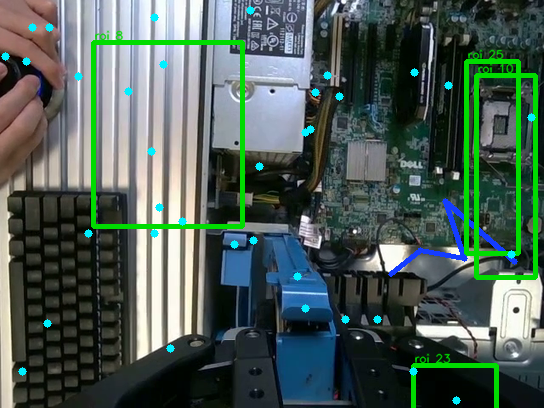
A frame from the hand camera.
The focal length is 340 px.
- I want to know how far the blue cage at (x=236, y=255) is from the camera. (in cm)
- roughly 24.4 centimeters
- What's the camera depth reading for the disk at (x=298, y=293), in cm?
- roughly 11.8 centimeters
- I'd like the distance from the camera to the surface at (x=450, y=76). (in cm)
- roughly 36.7 centimeters
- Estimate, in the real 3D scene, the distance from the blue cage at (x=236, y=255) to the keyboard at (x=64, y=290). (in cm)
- roughly 25.1 centimeters
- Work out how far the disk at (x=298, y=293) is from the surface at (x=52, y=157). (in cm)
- roughly 39.5 centimeters
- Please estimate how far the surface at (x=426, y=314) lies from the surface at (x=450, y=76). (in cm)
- roughly 25.8 centimeters
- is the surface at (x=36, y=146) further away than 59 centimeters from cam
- no
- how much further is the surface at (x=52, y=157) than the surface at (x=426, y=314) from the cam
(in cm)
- roughly 5.4 centimeters
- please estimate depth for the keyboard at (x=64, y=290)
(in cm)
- roughly 37.2 centimeters
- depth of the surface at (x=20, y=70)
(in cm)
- roughly 34.0 centimeters
